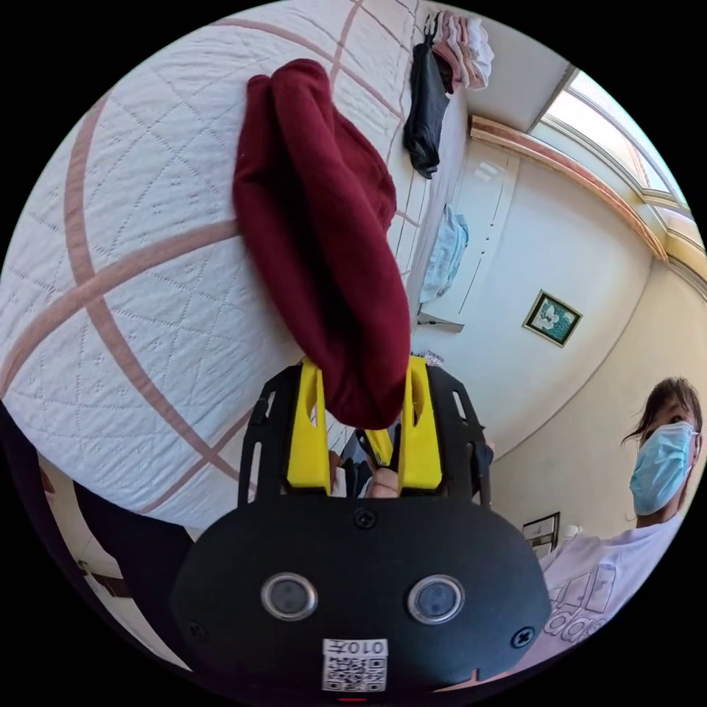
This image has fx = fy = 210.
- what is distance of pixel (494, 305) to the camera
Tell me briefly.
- The camera is separated from pixel (494, 305) by 65.5 inches.
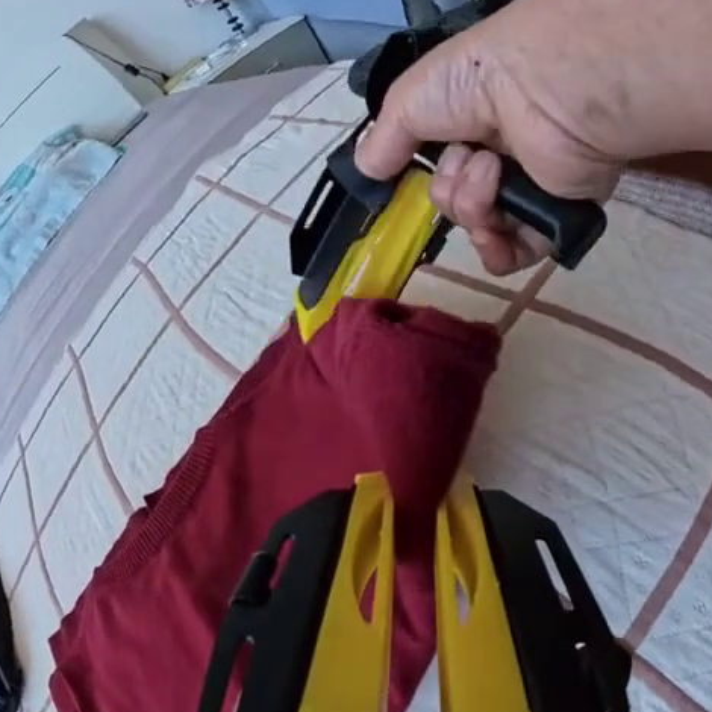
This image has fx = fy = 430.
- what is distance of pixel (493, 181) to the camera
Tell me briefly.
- The camera is separated from pixel (493, 181) by 6.8 inches.
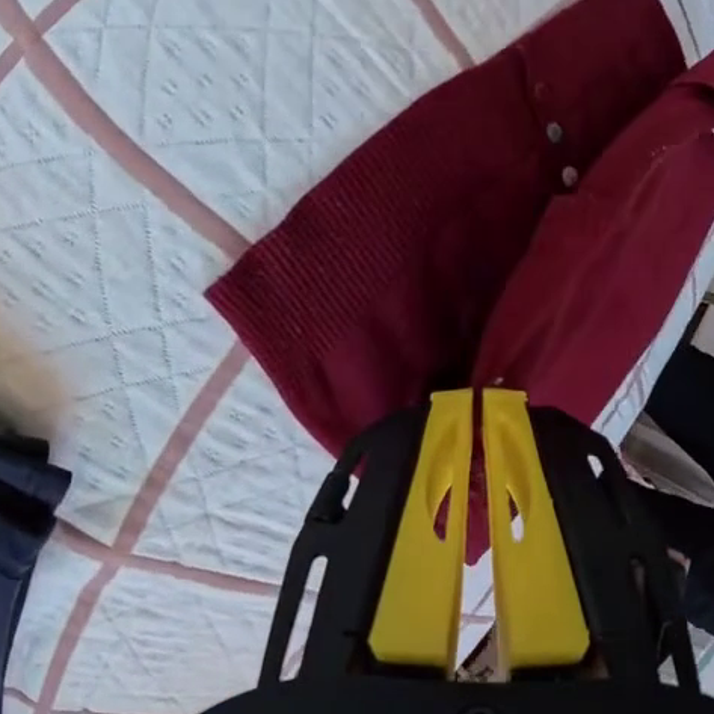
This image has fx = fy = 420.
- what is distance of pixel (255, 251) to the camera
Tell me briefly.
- The camera is separated from pixel (255, 251) by 7.9 inches.
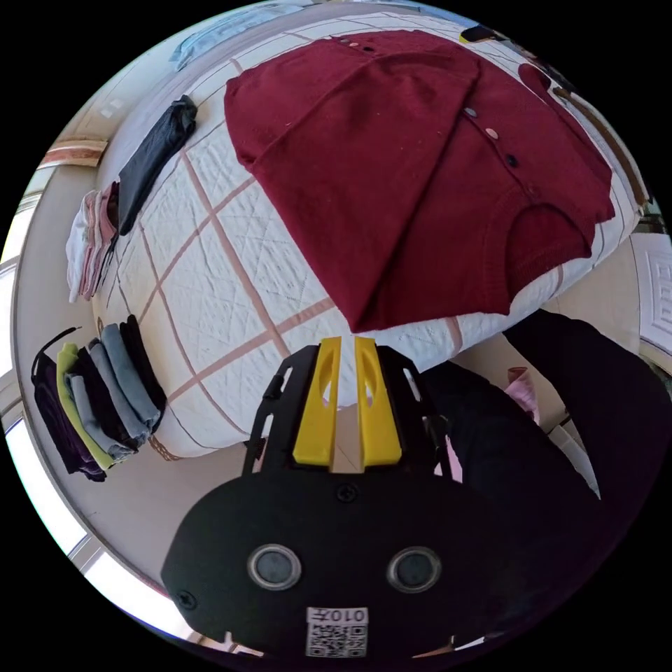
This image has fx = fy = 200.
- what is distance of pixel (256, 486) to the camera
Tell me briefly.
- The camera is separated from pixel (256, 486) by 1.8 inches.
